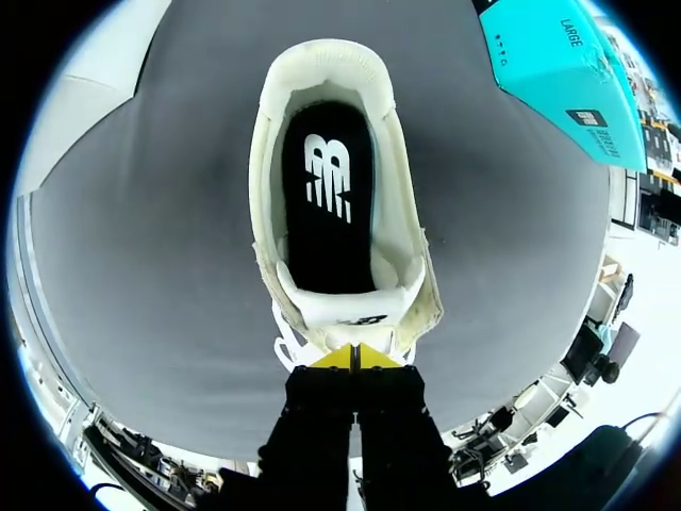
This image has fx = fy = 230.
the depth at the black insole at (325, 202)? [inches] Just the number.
5.6
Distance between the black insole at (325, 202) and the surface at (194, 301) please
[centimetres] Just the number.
16.4
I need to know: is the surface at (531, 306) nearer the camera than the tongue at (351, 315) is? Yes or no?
no
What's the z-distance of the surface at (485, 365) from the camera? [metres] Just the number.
0.319
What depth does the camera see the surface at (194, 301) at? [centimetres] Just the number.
17.6
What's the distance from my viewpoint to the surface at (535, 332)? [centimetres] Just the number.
34.0
